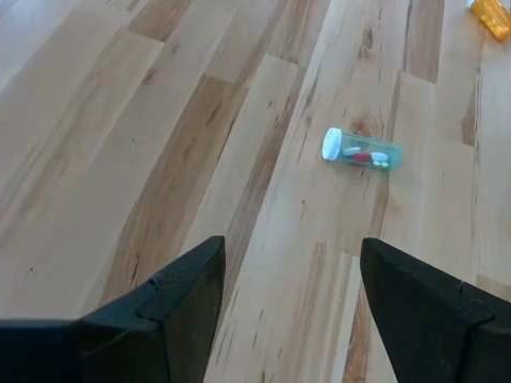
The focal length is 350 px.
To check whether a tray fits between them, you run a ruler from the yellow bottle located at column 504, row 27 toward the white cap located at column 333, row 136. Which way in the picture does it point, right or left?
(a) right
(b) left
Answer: b
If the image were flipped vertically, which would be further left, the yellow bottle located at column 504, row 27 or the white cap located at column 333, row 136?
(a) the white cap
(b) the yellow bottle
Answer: a
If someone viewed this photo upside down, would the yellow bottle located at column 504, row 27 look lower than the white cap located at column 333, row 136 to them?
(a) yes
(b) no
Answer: a
